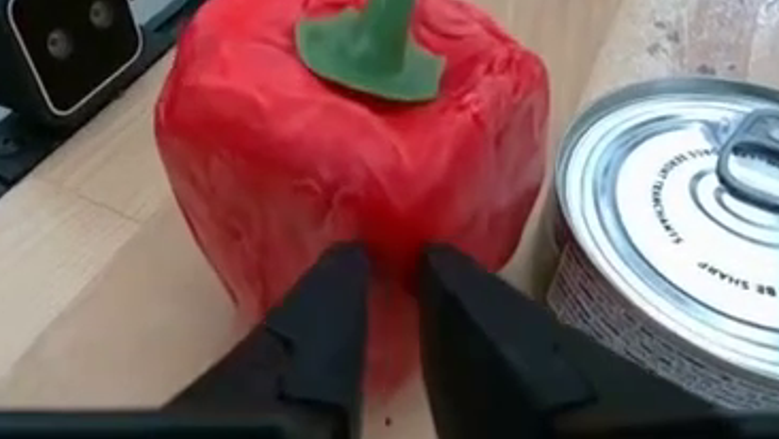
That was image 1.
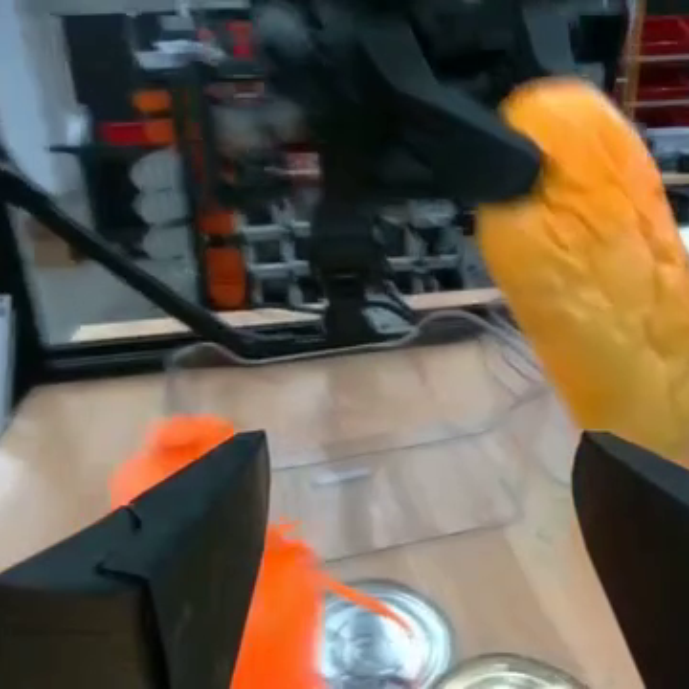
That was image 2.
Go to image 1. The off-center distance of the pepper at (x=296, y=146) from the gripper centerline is 14 millimetres to the left.
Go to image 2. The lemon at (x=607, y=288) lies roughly 93 millimetres from the fingertips.
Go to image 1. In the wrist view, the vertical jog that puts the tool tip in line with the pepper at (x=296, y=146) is 21 millimetres up.
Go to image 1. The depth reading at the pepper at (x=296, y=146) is 99 millimetres.
